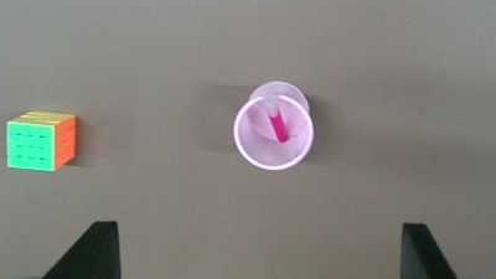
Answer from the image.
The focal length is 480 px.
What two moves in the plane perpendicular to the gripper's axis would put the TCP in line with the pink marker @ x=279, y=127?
Left 5 mm, down 44 mm

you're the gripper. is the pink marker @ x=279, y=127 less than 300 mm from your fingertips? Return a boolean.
False

